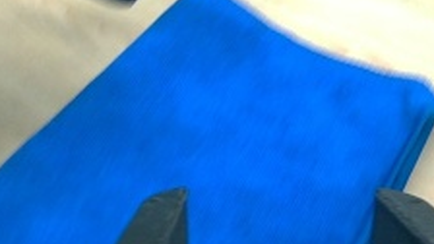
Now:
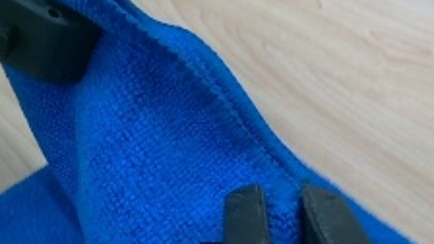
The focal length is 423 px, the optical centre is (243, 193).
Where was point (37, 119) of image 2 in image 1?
moved
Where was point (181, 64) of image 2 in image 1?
moved
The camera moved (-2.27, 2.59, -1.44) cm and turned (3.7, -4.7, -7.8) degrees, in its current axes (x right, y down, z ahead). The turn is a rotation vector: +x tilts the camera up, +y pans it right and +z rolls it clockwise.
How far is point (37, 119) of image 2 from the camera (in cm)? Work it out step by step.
In image 1: it moved, so can't triangulate
Estimated depth ≈ 13.6 cm
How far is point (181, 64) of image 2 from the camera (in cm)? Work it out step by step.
In image 1: it moved, so can't triangulate
Estimated depth ≈ 11.2 cm
